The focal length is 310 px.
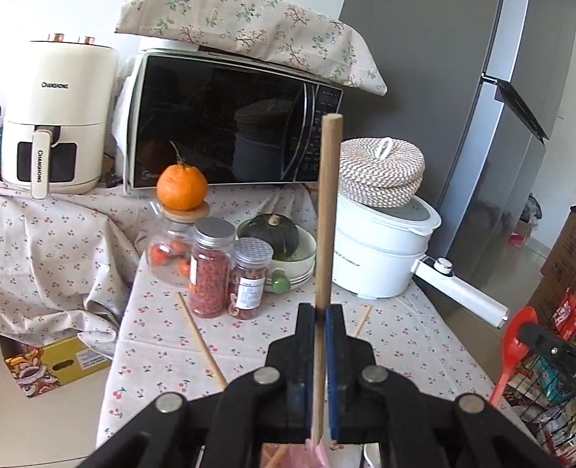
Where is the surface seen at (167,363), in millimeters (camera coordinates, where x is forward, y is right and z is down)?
(366, -161, 167)

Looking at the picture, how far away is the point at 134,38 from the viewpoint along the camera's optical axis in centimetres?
60.0

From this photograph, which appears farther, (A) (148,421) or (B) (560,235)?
(B) (560,235)

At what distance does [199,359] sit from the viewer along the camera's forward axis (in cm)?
38.7

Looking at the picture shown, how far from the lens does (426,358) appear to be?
18.37 inches

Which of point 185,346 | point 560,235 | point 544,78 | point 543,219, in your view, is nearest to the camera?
point 185,346

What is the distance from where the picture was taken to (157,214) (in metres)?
0.502

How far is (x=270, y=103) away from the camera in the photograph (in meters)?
0.588

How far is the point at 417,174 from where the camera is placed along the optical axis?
19.06 inches

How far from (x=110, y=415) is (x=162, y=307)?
20.0 cm

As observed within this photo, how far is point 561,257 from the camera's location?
2.729ft

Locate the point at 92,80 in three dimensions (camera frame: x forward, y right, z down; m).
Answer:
(0.432, -0.358, -0.270)

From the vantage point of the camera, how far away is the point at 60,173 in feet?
1.504

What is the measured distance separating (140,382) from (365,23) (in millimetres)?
1012

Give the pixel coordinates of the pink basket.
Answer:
(294,466)

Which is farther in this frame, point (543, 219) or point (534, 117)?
point (543, 219)

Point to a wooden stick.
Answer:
(325, 199)

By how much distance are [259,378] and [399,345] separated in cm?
48.1

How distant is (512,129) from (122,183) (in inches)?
36.23
